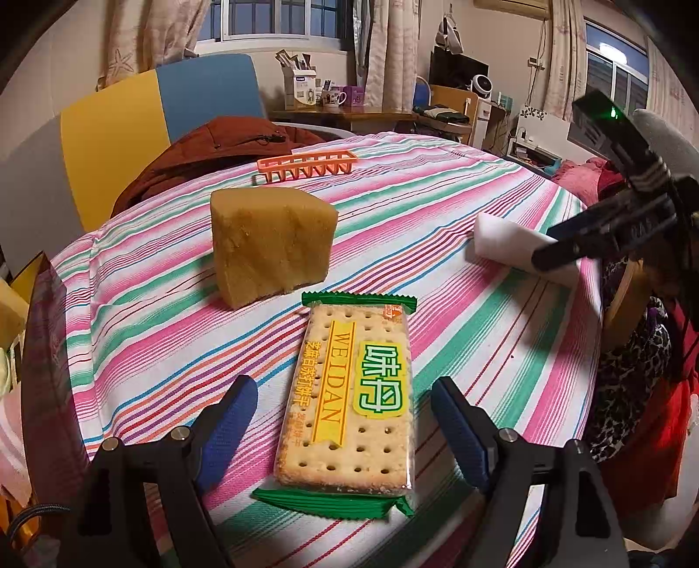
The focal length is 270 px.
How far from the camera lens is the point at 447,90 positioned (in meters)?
1.516

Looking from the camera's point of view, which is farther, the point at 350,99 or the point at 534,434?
the point at 350,99

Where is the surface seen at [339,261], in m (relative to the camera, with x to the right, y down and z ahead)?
(-0.003, -0.032, 0.194)

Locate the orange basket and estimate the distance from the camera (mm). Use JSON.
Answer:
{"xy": [306, 166], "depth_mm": 322}

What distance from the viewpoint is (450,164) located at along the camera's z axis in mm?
419

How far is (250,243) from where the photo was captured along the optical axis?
136 millimetres

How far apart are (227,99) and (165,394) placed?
1.019m

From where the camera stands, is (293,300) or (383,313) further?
(293,300)

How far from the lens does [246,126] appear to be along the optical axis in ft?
1.301

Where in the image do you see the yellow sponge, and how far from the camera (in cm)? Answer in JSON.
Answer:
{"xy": [271, 245], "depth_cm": 14.2}

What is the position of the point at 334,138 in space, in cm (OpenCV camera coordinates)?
(-2.6, -47.0, 65.5)

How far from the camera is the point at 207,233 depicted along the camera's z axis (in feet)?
0.745

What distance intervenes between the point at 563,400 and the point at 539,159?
2.793 m

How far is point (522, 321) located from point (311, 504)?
0.538ft

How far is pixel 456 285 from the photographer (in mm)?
177

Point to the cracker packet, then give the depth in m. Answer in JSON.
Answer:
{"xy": [345, 404], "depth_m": 0.097}

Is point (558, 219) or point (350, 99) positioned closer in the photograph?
point (558, 219)

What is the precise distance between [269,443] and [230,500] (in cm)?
3.2

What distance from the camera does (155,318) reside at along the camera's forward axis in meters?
0.149

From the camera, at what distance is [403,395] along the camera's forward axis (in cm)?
9.8
